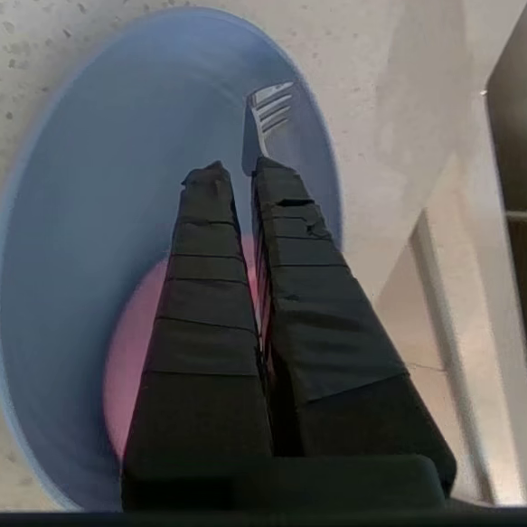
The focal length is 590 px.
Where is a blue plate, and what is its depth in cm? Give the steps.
Pixel: (142, 121)
Opposite edges: (17, 442), (217, 11)
Size in the image = sqrt((217 - 17)^2 + (442 - 11)^2) = 475 px
True size ≈ 15.8 cm
Distance from the camera = focal length * true size / size in the image = 590 * 15.8 / 475 = 19.6 cm
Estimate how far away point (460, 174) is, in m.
0.516
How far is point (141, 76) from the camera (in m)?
0.210
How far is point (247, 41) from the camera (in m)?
0.234
